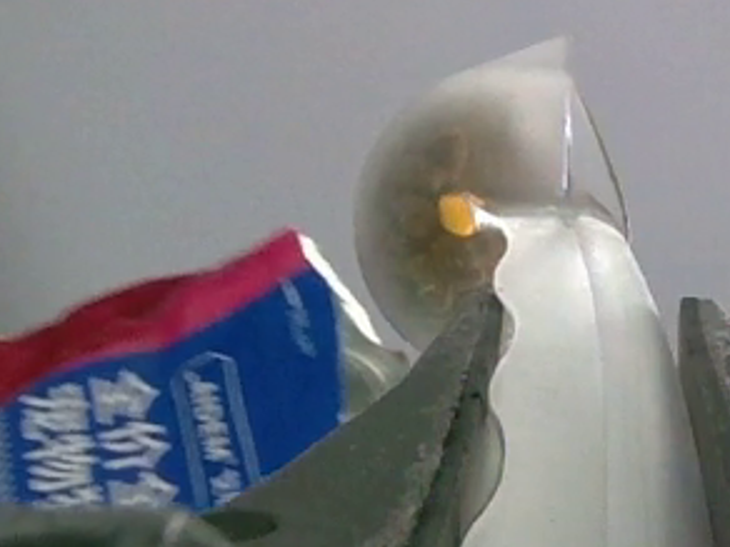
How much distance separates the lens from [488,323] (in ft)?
0.418

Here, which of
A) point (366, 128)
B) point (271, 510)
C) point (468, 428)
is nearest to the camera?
point (271, 510)

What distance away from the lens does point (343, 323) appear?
1.404ft

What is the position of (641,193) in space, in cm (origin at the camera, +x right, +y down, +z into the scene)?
(25.0, -7.1, 95.0)

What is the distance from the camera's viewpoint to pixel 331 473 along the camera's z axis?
0.291 feet

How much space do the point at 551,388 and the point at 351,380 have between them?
30.7cm

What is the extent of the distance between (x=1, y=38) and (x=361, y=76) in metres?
0.292

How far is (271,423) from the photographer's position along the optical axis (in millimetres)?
421

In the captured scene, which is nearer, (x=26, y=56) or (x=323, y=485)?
(x=323, y=485)

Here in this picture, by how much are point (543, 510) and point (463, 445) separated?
0.048 feet

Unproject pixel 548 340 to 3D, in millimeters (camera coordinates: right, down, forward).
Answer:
(21, 8, 124)

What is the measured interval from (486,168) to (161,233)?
2.700ft

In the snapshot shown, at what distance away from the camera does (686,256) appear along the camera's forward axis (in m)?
0.954

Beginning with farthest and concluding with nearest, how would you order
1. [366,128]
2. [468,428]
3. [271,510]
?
[366,128] → [468,428] → [271,510]

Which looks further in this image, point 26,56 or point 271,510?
point 26,56

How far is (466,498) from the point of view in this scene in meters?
0.094

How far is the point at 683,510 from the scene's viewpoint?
4.29 inches

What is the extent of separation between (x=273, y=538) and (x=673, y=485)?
2.07 inches

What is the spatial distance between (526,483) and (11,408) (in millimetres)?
369

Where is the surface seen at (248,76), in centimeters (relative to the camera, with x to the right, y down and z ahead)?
(-9.4, -17.0, 95.4)

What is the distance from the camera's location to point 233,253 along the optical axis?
0.974 m

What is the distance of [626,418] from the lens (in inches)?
4.52
